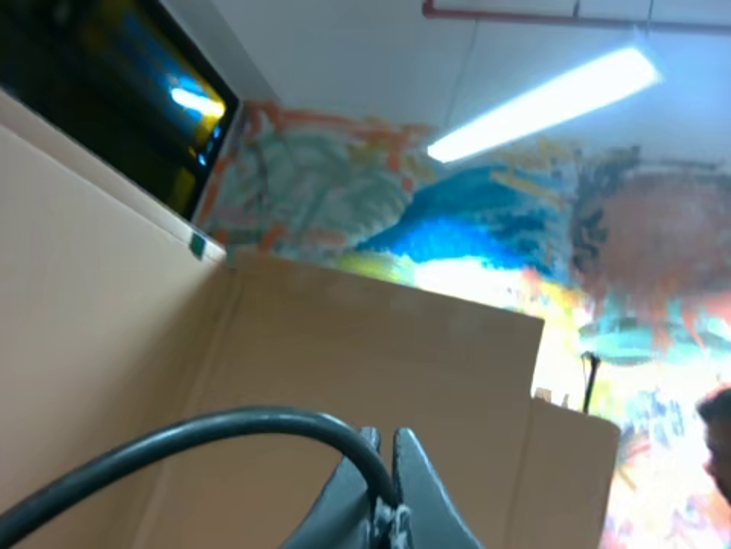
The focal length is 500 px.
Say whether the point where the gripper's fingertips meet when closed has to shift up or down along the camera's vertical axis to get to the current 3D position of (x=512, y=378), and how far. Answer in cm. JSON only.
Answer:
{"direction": "down", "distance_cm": 15.2}

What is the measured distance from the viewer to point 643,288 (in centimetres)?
229.3

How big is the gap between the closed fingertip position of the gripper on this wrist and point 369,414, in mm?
851

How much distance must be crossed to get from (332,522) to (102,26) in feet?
10.63

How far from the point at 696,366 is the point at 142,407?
7.398 feet

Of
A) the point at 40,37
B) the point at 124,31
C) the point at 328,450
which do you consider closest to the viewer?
the point at 328,450

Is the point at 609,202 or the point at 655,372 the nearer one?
the point at 655,372

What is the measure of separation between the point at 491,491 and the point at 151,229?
0.73m

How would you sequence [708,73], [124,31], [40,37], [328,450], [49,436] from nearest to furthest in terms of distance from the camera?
[49,436] < [328,450] < [708,73] < [40,37] < [124,31]

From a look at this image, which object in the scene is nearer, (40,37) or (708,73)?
(708,73)

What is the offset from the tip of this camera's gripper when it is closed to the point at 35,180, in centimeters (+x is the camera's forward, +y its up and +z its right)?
(56.2, 15.5, -43.1)

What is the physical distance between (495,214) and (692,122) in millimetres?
1014

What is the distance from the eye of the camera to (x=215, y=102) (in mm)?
3507

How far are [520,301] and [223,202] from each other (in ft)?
6.67

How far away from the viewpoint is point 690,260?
226.0 centimetres

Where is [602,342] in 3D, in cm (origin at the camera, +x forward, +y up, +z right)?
(228.8, -32.3, 113.0)

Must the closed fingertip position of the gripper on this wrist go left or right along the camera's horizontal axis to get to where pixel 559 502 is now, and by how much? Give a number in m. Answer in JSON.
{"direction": "right", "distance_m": 0.315}

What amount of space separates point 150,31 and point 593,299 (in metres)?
2.87

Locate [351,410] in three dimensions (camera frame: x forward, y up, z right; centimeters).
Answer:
(92.6, -25.5, -2.6)

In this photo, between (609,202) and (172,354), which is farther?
(609,202)

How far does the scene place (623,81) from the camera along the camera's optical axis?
71.01 inches

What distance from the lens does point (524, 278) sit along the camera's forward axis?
2.51 meters

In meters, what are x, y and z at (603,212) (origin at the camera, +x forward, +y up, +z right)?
(2.458, 0.316, 1.221)

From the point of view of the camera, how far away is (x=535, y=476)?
810mm

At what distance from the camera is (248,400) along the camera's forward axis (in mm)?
983

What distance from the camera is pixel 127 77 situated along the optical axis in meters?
2.85

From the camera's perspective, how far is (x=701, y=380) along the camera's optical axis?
6.908ft
